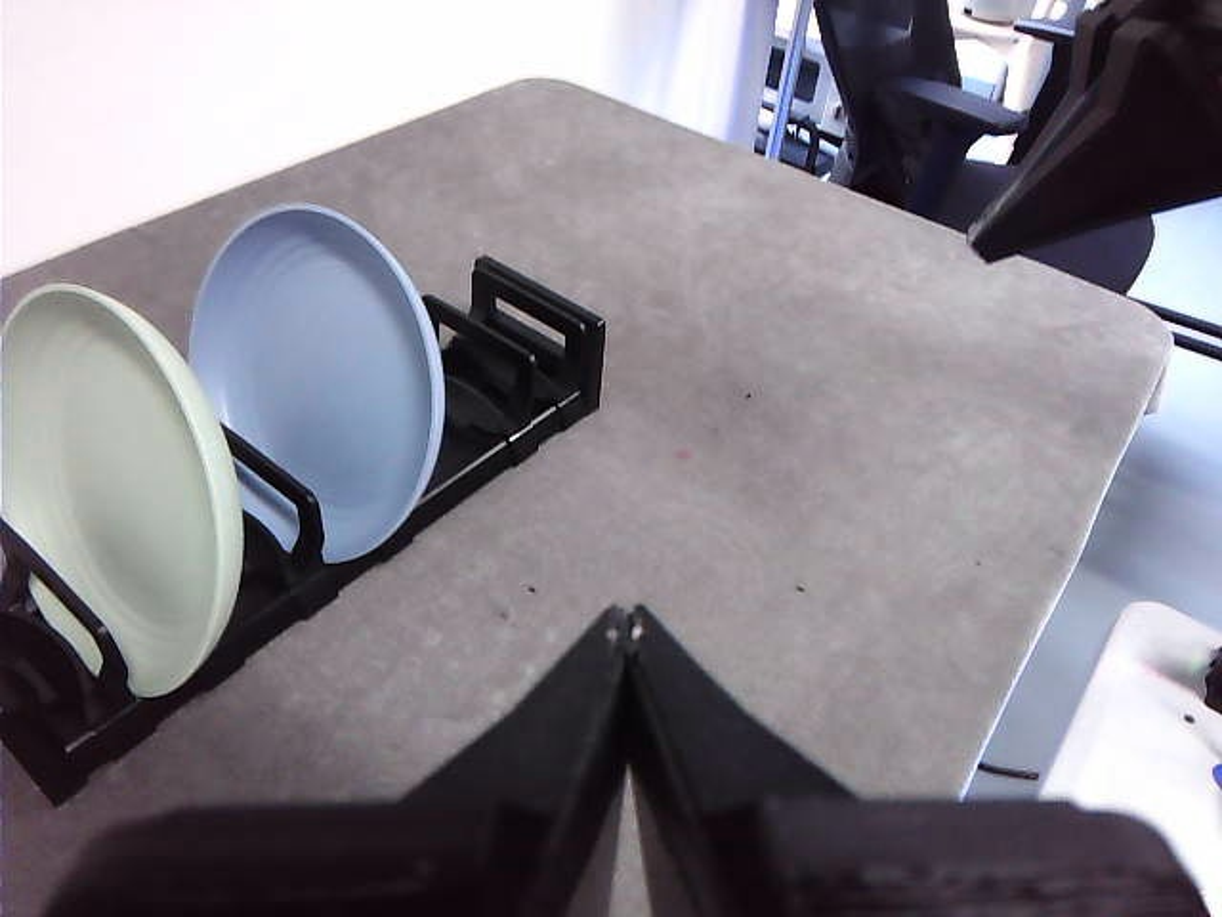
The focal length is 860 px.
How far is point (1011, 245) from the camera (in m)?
0.248
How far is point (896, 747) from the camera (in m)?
0.466
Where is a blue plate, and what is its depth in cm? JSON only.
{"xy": [316, 354], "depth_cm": 50.6}
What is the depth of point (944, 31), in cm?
172.7
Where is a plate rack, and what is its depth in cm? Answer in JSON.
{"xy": [520, 354], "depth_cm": 56.8}
